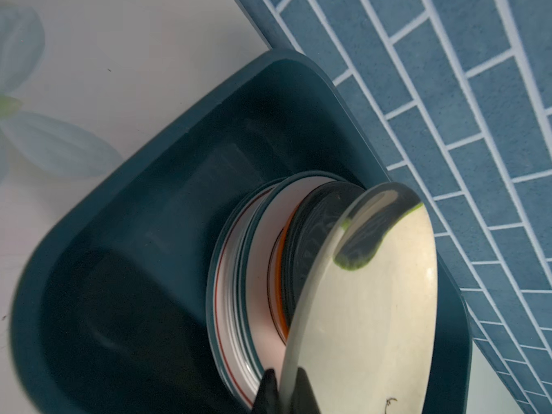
Operator: distance the spot at (175,278) and the spot at (12,318)
Options: 221mm | 102mm
Robot: 102mm
Operator: distance the spot at (469,230) and the cream round plate at (368,314)
Options: 499mm | 1361mm | 824mm | 302mm
Robot: 302mm
Operator: distance the pale butterfly-printed counter at (92,37) and the blue brick-pattern wall at (537,123)
Options: 554mm | 371mm
Robot: 371mm
Operator: distance the spot at (424,215) and the spot at (197,9)
Options: 148mm | 253mm | 87mm
Robot: 253mm
Operator: distance the spot at (475,87) and the spot at (349,115)
Options: 945mm | 485mm | 127mm | 248mm
Robot: 127mm
Operator: At what distance from the camera does the pale butterfly-printed counter at (92,37) appear?
Options: 200mm | 134mm | 89mm
Robot: 200mm
